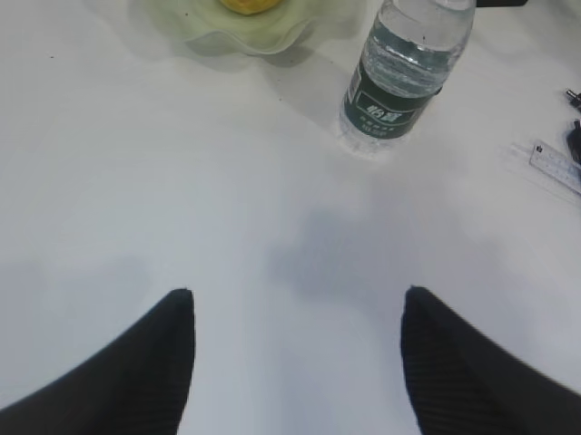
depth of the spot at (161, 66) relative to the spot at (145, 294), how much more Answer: Roughly 70 millimetres farther from the camera.
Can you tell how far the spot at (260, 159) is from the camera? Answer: 350 millimetres or so.
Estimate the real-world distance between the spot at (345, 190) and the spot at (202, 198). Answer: Roughly 110 millimetres in a straight line.
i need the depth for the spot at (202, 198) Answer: I'd estimate 332 millimetres.
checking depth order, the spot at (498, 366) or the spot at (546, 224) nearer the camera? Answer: The spot at (498, 366) is the nearer one.
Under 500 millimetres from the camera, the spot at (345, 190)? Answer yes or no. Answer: yes
